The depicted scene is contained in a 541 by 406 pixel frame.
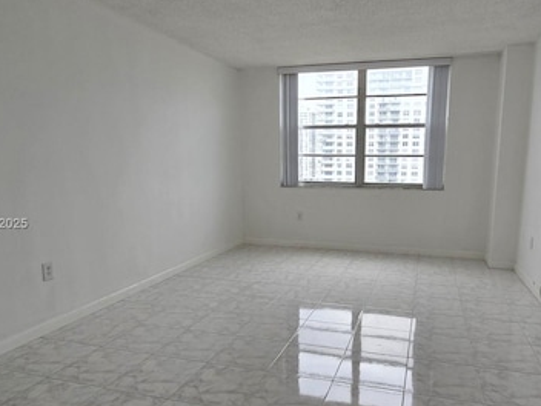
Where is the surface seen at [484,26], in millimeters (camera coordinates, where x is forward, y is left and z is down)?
(3275, -1788, -1450)

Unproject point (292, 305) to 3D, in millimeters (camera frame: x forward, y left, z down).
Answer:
(3174, -194, 805)

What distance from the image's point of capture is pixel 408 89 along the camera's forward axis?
4635 mm

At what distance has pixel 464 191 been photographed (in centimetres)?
446

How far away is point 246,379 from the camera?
2.12 meters

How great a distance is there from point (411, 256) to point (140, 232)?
2954mm

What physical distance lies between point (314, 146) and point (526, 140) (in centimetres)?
239

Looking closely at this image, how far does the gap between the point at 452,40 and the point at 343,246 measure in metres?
2.58

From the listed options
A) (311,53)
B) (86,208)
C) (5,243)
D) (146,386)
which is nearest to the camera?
(146,386)

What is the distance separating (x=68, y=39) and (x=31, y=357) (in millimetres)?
2013

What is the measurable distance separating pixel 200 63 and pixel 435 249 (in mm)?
3335

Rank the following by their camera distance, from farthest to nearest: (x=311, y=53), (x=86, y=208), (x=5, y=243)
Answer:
1. (x=311, y=53)
2. (x=86, y=208)
3. (x=5, y=243)

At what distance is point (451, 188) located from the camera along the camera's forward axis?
4.51 metres

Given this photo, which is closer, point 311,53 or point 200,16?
point 200,16

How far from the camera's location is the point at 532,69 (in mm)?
3713

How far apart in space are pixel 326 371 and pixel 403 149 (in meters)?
3.26

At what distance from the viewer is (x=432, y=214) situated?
15.1 ft

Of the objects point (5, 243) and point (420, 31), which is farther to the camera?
point (420, 31)

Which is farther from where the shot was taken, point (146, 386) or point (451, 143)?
point (451, 143)

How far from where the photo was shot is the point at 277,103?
203 inches

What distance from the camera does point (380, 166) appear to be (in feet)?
16.0

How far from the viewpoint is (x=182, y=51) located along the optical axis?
418 cm

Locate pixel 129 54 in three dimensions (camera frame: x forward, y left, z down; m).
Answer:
(3.52, 1.08, -1.16)
